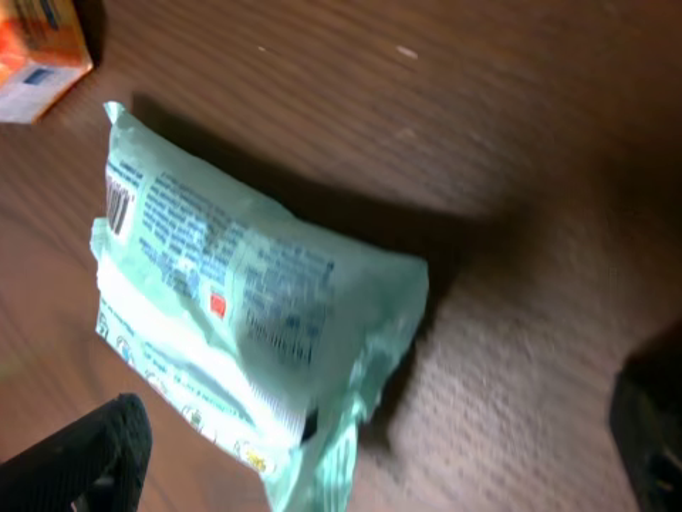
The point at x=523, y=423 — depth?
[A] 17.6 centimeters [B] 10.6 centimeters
[B]
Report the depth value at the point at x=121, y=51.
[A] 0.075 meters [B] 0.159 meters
[B]
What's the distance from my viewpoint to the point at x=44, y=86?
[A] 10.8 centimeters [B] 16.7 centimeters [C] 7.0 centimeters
[B]
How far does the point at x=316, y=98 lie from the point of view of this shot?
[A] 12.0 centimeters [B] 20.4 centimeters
[A]
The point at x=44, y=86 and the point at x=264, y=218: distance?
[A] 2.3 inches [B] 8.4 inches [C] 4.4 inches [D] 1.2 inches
[C]
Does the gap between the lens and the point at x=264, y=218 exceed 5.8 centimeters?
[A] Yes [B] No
[A]
